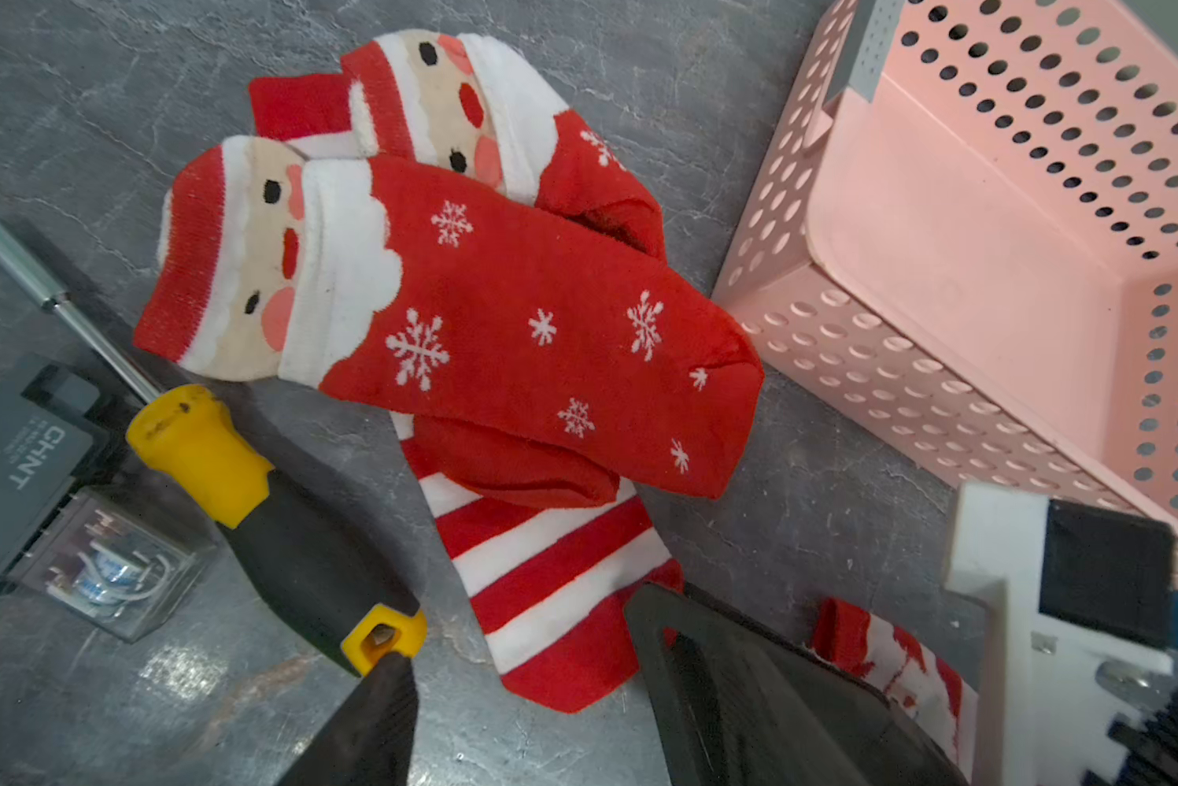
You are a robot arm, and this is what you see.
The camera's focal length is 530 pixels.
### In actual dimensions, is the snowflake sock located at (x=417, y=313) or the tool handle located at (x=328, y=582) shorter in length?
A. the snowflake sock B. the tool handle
B. the tool handle

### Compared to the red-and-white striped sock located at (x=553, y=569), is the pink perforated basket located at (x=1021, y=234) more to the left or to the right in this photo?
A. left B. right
B. right

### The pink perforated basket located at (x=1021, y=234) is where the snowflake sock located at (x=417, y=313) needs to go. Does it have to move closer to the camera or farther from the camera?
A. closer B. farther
B. farther

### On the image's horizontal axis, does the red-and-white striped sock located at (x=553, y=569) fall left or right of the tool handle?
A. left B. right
B. right

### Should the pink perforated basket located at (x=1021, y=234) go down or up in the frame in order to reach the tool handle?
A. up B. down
B. down

